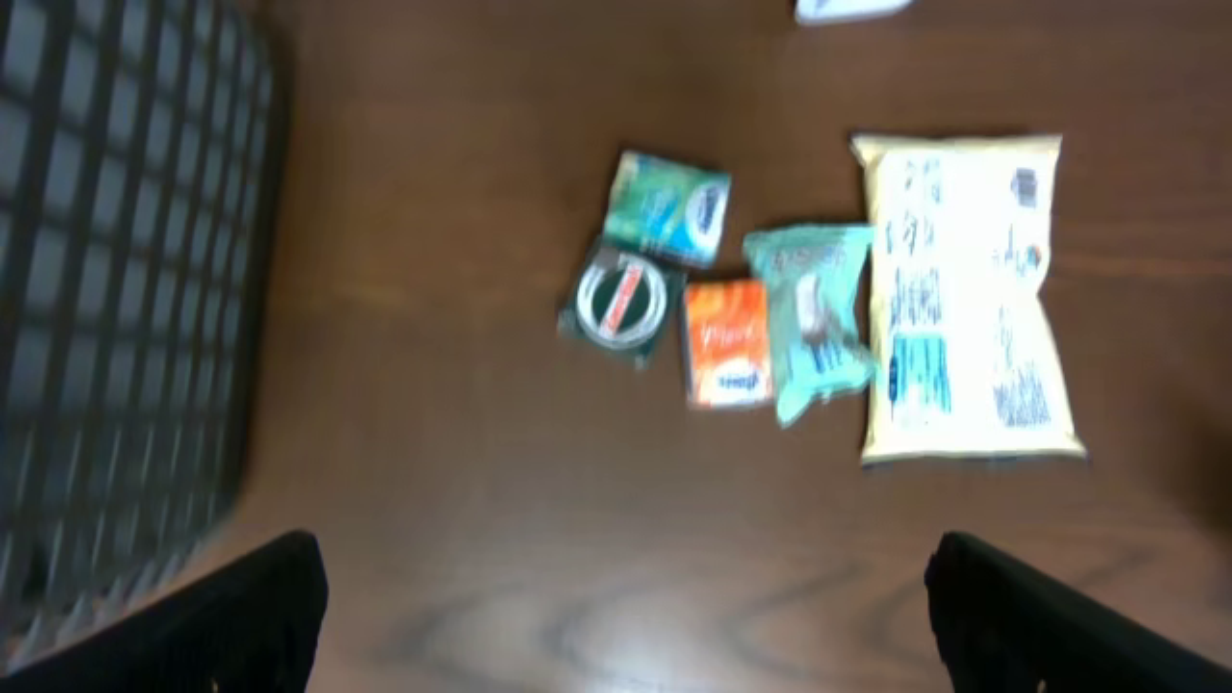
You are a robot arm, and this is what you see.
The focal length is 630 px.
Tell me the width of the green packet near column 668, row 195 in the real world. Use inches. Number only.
3

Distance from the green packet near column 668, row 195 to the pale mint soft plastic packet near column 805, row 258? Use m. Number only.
0.09

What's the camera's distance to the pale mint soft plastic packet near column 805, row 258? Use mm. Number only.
389

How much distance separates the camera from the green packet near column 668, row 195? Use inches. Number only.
15

